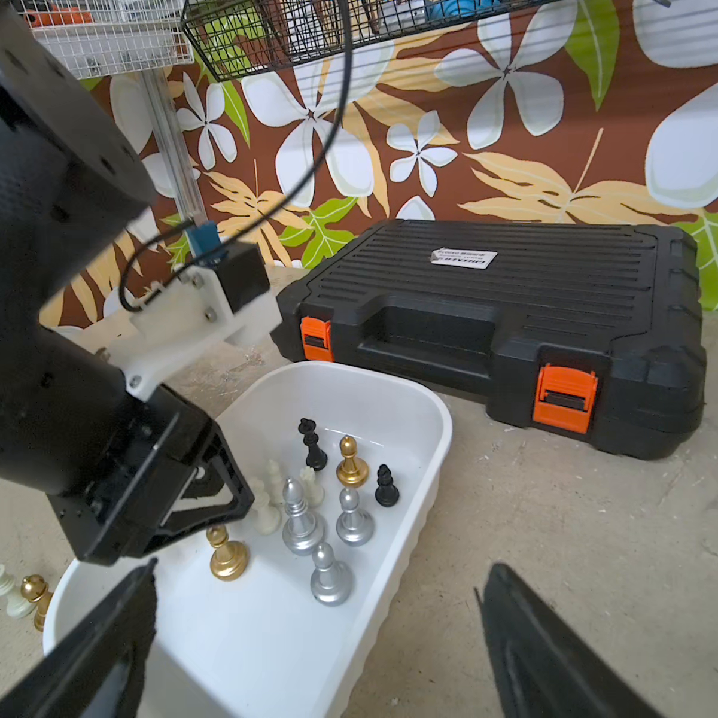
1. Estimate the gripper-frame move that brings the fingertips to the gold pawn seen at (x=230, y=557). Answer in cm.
left by 6.0cm, down by 14.4cm, forward by 12.3cm
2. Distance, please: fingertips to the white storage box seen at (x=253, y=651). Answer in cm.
~18.2cm
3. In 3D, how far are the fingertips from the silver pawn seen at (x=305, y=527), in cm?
~18.7cm
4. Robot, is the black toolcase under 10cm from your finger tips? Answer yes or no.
no
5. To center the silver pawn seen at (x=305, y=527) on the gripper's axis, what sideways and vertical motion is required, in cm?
left by 0.9cm, down by 13.0cm
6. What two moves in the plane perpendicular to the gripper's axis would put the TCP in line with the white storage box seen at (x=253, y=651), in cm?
left by 3.8cm, down by 16.1cm
